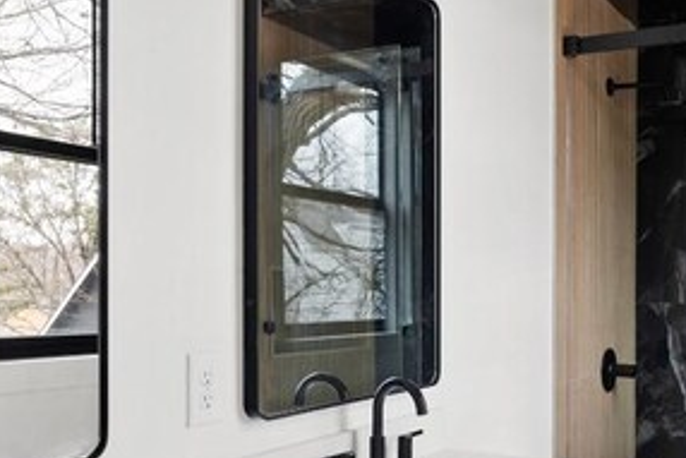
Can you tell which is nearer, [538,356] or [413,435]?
[413,435]

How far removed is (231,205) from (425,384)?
0.70 meters

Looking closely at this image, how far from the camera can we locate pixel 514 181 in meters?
2.42

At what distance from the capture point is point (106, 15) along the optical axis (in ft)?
4.35

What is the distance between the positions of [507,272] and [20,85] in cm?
147

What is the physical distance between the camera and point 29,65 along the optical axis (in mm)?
1227

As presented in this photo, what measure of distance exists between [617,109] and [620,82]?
0.33ft

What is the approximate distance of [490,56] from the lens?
2326mm

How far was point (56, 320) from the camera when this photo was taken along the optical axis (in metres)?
1.24

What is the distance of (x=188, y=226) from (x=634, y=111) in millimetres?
2424

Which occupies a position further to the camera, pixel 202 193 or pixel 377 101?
pixel 377 101

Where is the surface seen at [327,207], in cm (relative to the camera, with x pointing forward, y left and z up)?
(172, 2, 4)

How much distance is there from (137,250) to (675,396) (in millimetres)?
2555

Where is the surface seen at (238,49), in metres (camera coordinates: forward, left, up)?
(1.55, 0.17, 0.31)

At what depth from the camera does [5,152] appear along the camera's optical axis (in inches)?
47.1

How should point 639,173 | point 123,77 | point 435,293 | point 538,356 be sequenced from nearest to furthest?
point 123,77 → point 435,293 → point 538,356 → point 639,173

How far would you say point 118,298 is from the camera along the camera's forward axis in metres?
1.32

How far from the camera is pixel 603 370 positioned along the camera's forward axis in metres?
2.94

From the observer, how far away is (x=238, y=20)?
1.56 m

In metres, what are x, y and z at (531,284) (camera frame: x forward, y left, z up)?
(2.49, -0.57, -0.17)

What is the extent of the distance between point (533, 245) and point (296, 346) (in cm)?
113

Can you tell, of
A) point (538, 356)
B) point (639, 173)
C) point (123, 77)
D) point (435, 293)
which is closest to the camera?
point (123, 77)
